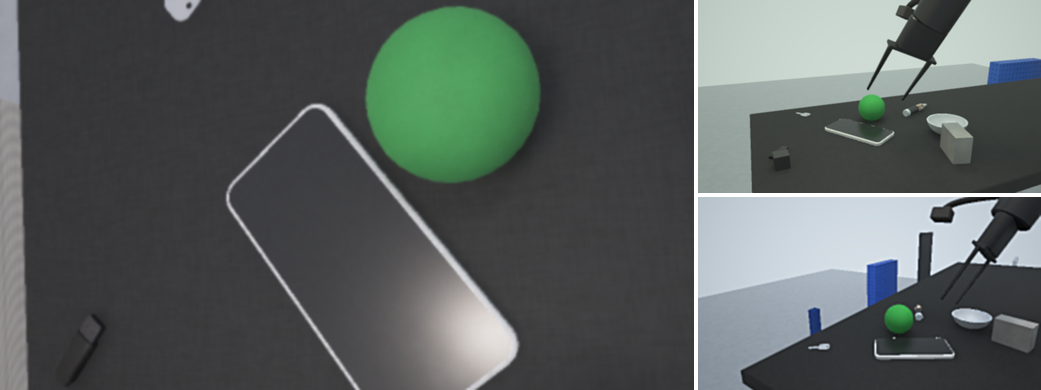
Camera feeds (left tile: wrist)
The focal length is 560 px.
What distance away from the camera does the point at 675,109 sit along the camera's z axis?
22.1 cm

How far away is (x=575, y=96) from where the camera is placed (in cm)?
23.6

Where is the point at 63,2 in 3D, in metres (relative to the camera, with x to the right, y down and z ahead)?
(-0.179, -0.121, 0.366)

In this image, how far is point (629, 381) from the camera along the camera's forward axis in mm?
216

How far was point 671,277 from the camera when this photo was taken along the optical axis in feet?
0.704

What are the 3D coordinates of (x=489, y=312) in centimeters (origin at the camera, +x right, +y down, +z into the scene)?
(6.0, 4.9, 23.3)

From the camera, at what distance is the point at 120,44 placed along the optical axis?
34.3 centimetres

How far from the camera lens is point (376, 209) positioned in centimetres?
25.8

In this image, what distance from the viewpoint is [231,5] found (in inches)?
12.32

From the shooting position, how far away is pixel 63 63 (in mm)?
361

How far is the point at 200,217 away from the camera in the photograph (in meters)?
0.307
